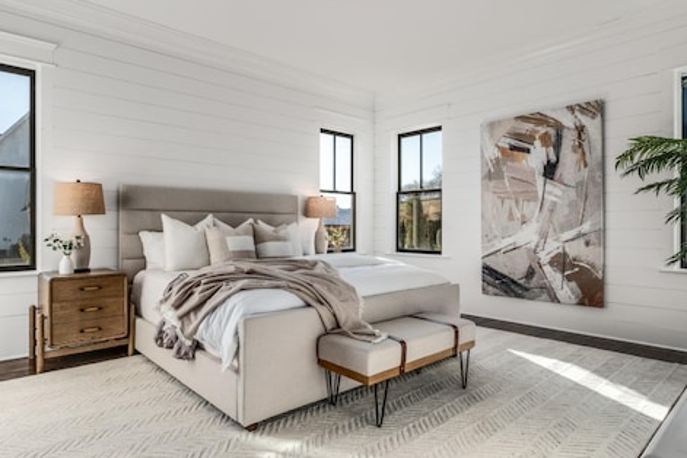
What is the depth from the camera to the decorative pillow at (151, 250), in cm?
406.6
